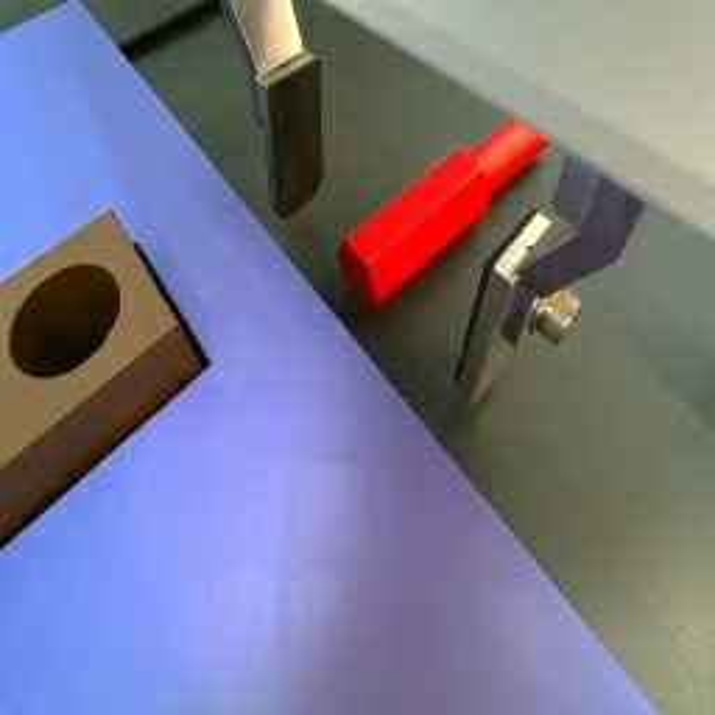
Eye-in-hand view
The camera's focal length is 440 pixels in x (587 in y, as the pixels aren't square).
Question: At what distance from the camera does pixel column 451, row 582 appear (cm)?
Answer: Pixel column 451, row 582 sits about 6.5 cm away.

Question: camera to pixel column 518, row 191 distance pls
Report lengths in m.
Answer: About 0.178 m.

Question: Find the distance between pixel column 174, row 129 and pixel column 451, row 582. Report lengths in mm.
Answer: Around 106 mm, point to point.

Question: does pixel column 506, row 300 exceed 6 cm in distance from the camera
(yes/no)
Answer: Yes.

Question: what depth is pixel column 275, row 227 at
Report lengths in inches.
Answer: Roughly 6.9 in.

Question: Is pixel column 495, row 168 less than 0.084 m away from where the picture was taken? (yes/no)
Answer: No.

